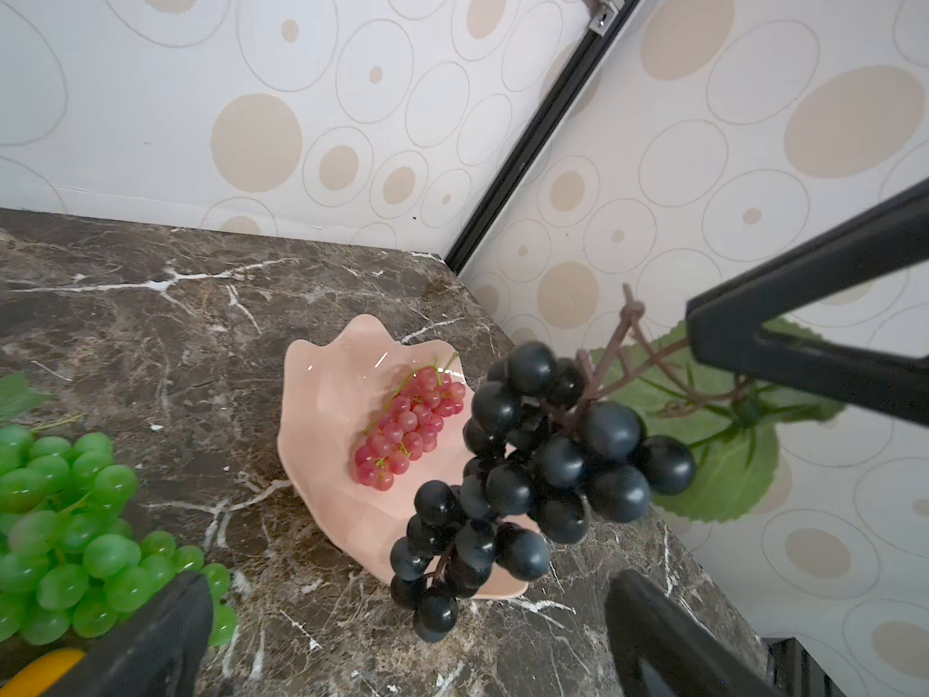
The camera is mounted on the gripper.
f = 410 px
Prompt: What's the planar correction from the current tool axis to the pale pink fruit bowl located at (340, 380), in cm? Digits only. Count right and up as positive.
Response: [-5.7, -9.4]

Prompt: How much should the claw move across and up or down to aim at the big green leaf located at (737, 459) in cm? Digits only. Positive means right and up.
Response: [+10.1, +0.8]

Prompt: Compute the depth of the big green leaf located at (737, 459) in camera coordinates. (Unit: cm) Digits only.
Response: 12.3

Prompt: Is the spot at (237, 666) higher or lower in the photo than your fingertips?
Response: lower

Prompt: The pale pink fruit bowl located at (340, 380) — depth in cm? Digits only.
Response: 37.6

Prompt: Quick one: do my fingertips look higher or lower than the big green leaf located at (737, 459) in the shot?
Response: lower

